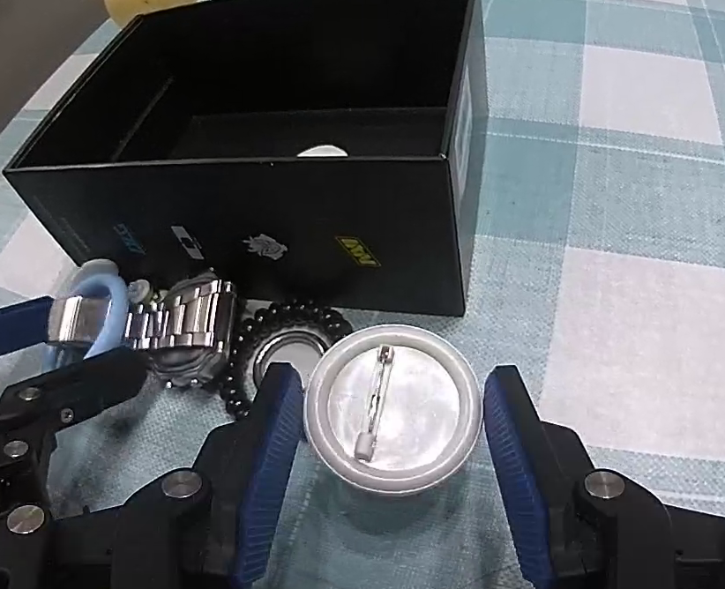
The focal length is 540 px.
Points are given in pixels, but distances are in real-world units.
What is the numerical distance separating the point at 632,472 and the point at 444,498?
57 millimetres

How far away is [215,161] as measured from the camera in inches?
5.78

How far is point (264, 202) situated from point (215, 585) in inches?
4.40

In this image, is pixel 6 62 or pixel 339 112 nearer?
pixel 339 112

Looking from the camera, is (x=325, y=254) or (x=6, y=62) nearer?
(x=325, y=254)

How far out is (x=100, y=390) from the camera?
0.159 metres

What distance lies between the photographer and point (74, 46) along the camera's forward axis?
449 mm

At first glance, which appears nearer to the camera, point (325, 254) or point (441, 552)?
point (441, 552)

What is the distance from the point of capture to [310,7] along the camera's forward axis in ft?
0.708

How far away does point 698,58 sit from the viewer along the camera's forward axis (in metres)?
0.239

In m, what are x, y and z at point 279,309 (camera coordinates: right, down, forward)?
(-0.030, 0.005, 0.195)

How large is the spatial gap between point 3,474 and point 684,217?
24.3 centimetres

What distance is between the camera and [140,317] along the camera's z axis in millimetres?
191

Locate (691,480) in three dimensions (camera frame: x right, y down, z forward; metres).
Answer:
(0.097, 0.059, 0.136)

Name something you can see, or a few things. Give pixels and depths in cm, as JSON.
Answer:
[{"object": "open black box", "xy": [290, 166], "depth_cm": 14.1}, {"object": "round pin-back badge", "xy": [393, 421], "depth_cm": 12.5}]

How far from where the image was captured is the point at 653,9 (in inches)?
10.85

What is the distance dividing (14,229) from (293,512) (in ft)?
0.791

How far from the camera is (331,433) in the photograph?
12.4 centimetres
